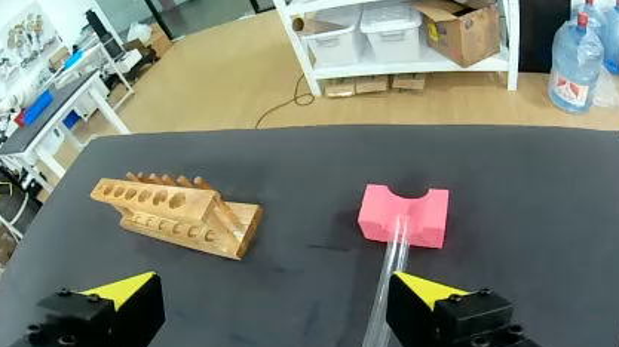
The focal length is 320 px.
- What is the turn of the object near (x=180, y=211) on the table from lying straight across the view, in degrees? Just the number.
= 16
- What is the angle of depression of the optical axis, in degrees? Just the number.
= 45
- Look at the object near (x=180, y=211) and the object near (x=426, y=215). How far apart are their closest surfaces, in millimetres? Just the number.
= 124
